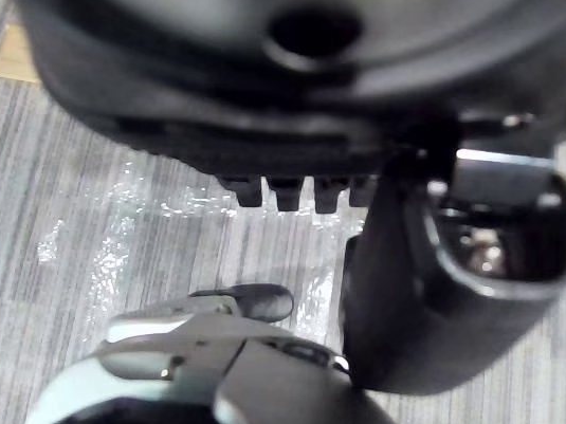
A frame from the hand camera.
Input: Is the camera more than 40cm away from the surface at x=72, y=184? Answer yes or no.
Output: yes
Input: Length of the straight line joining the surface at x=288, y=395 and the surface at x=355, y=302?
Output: The real-world distance between the surface at x=288, y=395 and the surface at x=355, y=302 is approximately 2.4cm.
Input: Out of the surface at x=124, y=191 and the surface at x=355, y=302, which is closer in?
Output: Between the surface at x=124, y=191 and the surface at x=355, y=302, the lens is nearest to the surface at x=355, y=302.
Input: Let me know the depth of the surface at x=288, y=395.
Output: Measured from the camera, the surface at x=288, y=395 is 6.2cm away.
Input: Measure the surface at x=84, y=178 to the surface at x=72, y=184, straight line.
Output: The distance from the surface at x=84, y=178 to the surface at x=72, y=184 is 2.4cm.
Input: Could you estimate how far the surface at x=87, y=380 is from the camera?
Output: The range from the camera to the surface at x=87, y=380 is 5.7cm.
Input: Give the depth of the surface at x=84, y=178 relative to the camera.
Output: In this image, the depth of the surface at x=84, y=178 is roughly 62.2cm.
